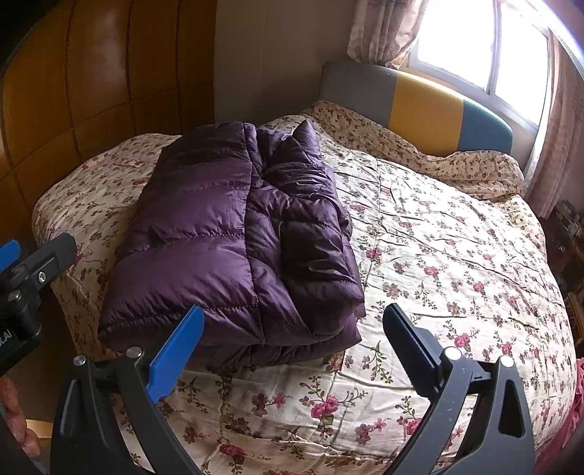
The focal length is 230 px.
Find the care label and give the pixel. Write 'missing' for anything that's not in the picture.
missing
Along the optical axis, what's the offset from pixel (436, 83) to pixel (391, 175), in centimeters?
-33 centimetres.
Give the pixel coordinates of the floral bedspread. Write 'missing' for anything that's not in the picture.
(438, 238)
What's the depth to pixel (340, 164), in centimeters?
51 centimetres.
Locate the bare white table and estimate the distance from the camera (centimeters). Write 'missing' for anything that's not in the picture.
missing
